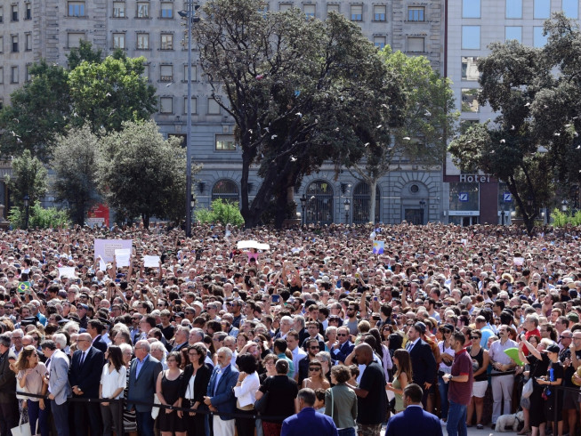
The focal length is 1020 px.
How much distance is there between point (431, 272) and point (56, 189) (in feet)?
133

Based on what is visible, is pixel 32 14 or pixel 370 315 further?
pixel 32 14

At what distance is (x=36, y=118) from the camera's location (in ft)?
238

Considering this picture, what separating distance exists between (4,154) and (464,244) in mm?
47291

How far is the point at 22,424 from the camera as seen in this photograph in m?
12.6

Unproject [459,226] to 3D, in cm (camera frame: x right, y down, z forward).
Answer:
(909, 45, 5450)

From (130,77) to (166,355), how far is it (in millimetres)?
60067

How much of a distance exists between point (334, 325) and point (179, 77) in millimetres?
65824

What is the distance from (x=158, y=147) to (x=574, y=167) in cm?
2129

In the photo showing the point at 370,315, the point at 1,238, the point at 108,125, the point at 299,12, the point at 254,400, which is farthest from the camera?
the point at 108,125

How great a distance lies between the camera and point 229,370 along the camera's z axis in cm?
1127

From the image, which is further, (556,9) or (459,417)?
(556,9)

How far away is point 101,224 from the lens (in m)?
64.7

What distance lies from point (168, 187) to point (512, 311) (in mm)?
39647

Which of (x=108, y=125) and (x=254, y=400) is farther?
(x=108, y=125)

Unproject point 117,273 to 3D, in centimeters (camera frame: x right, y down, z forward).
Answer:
(-407, 131, 2403)

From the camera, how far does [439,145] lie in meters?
73.3

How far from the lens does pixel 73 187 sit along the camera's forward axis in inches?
2307

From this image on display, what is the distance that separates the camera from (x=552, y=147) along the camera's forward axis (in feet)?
180

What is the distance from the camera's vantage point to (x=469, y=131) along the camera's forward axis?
58.4 m

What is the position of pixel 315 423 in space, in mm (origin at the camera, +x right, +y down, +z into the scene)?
(214, 1761, 8724)

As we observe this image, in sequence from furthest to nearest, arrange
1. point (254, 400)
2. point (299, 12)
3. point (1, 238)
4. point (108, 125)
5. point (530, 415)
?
1. point (108, 125)
2. point (299, 12)
3. point (1, 238)
4. point (530, 415)
5. point (254, 400)

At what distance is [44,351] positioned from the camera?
12.5 m
